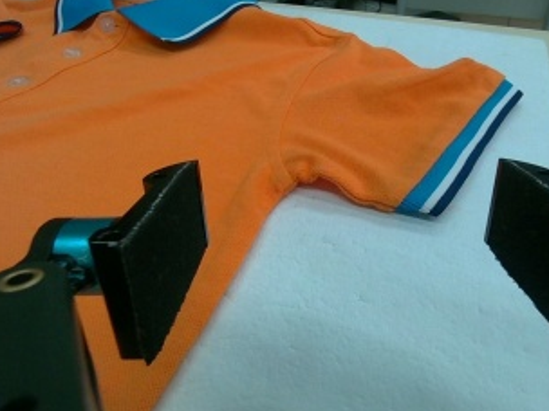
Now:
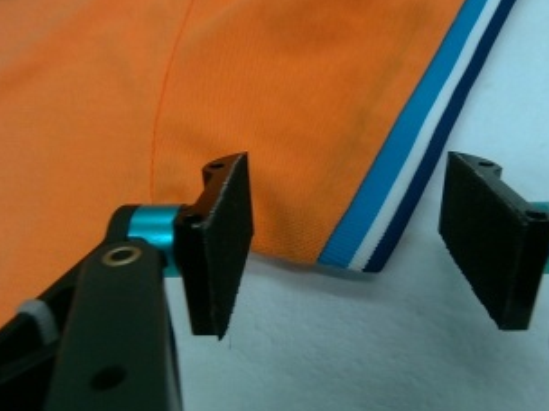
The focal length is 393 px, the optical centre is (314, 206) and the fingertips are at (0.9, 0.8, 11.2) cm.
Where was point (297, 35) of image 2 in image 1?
[378, 106]
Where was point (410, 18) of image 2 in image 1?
[449, 109]
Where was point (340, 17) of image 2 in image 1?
[406, 102]
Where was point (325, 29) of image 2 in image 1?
[396, 106]
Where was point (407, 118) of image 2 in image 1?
[451, 149]
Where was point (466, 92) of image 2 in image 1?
[482, 149]
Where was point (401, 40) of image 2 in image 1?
[443, 118]
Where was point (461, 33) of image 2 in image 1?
[479, 120]
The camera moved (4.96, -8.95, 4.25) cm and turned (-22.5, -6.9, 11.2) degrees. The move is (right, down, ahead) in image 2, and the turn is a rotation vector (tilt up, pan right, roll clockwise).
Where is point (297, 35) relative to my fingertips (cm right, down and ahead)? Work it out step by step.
Same point in image 1: (378, 106)
Lens distortion: small
With the camera's turn undone = (378, 106) rotated by (22.5, 6.9, -11.2) degrees = (404, -113)
Parallax in y = -113 - 35 = -148 px
Pixels from centre = -113 - 206 = -319 px
Depth = (focal length × move down - pixels from centre × move ahead) / parallax = (393 × (-8.95) - (-319) × 4.25) / (-148) = (-3517.35 - (-1355.75)) / (-148) = -2161.6 / (-148) = 14.6 cm
Right of the camera = (x - centre x) × depth / focal length = (297 - 314) × 14.6 / 393 = -0.6 cm
Down from the camera = (y - centre y) × depth / focal length = (35 - 206) × 14.6 / 393 = -6.4 cm
Offset = (right, down, depth) - fingertips = (-0.6, -6.4, 14.6) - (0.9, 0.8, 11.2) = (-1.5, -7.2, 3.4) cm
Would closing now pinch that exact spot? no
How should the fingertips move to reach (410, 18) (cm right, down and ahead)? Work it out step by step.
Same point in image 1: (449, 109)
Lens distortion: small
With the camera's turn undone = (449, 109) rotated by (22.5, 6.9, -11.2) degrees = (497, -135)
Parallax in y = -135 - 18 = -153 px
Pixels from centre = -135 - 206 = -341 px
Depth = (focal length × move down - pixels from centre × move ahead) / parallax = (393 × (-8.95) - (-341) × 4.25) / (-153) = (-3517.35 - (-1449.25)) / (-153) = -2068.1 / (-153) = 13.5 cm
Right of the camera = (x - centre x) × depth / focal length = (410 - 314) × 13.5 / 393 = 3.3 cm
Down from the camera = (y - centre y) × depth / focal length = (18 - 206) × 13.5 / 393 = -6.5 cm
Offset = (right, down, depth) - fingertips = (3.3, -6.5, 13.5) - (0.9, 0.8, 11.2) = (2.4, -7.3, 2.3) cm
Would closing now pinch that exact spot? no
